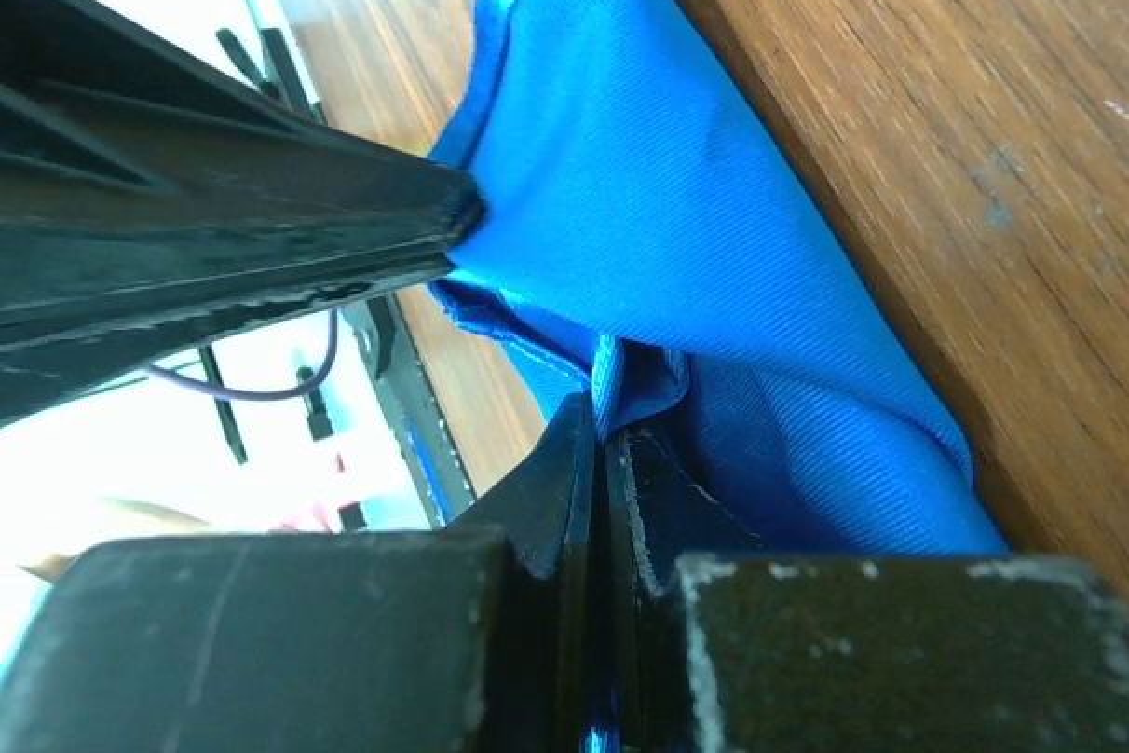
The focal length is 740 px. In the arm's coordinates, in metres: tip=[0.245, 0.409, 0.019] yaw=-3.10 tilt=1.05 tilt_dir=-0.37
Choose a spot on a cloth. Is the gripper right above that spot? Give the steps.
Cloth: pixel (652, 267)
Spot straight below the gripper: (634, 394)
Gap right in the picture ≈ 0.036 m
Gap up in the picture ≈ 0.050 m
Picture right, in the arm's axes = (cos(yaw), sin(yaw)) = (cos(-3.10), sin(-3.10)) = (-0.999, -0.042)
Picture up, in the arm's axes = (-sin(yaw), cos(yaw)) = (0.042, -0.999)
Move = gap right × picture right + gap up × picture up = 0.036 × (-0.999, -0.042) + 0.050 × (0.042, -0.999) = (-0.034, -0.051) m
Goal = tip + move = (0.245, 0.409) + (-0.034, -0.051) = (0.211, 0.358) m
Length of the move = √((-0.034)² + (-0.051)²) = 0.061 m
Lined up (within 0.02 m)? 0.061 ≥ 0.02, so no
